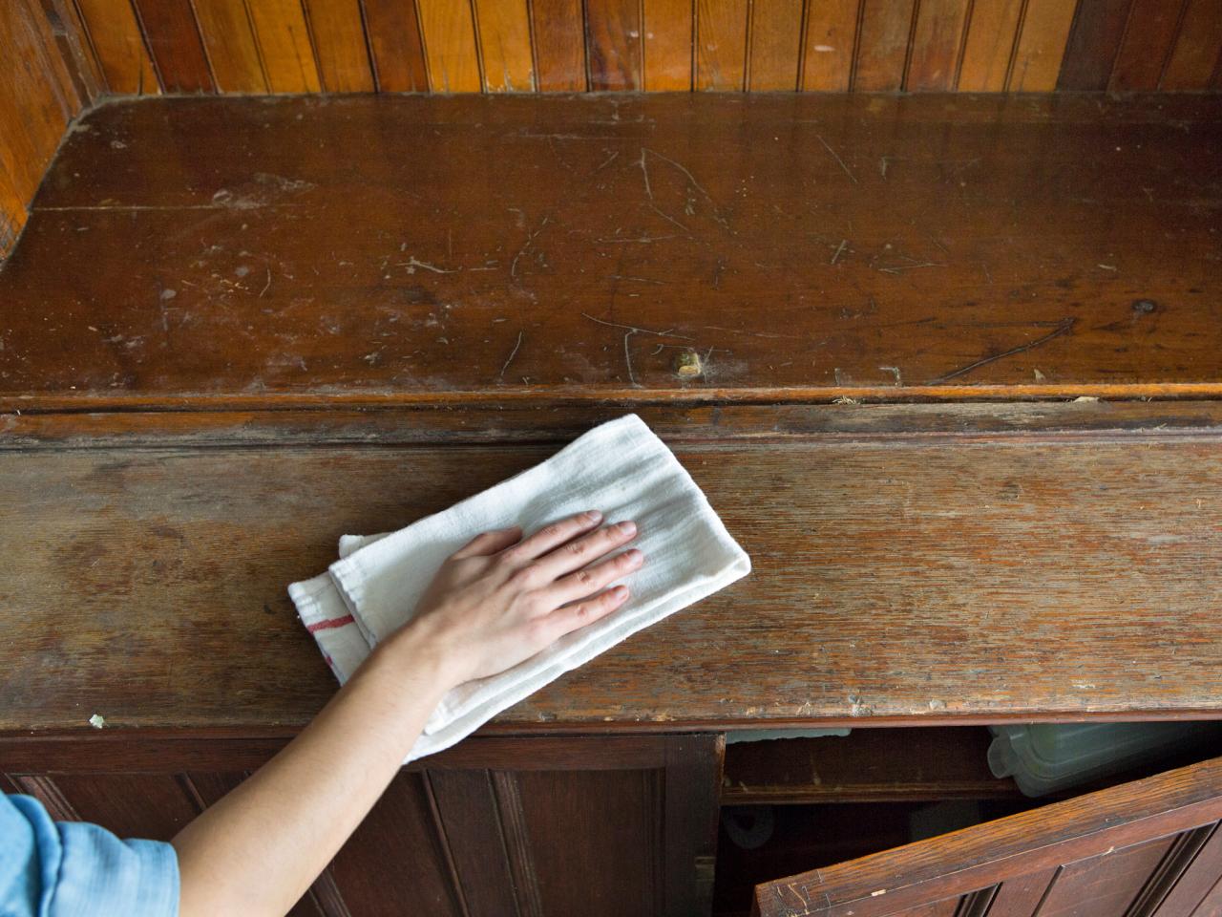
[INFO] the folded towel at <531, 502> depth (m): 0.946
[INFO] object length the folded towel at <531, 502> (m): 0.270
